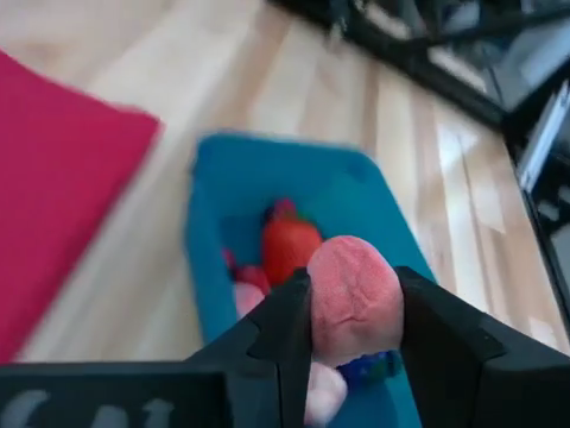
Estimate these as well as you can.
Prompt: How much left-right adjustment before the fingers are lined up with the blue tub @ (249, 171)?
Response: Around 5 cm to the left.

Prompt: How far away along the pointing direction is the blue tub from the gripper fingertips?
Response: Looks like 14 cm.

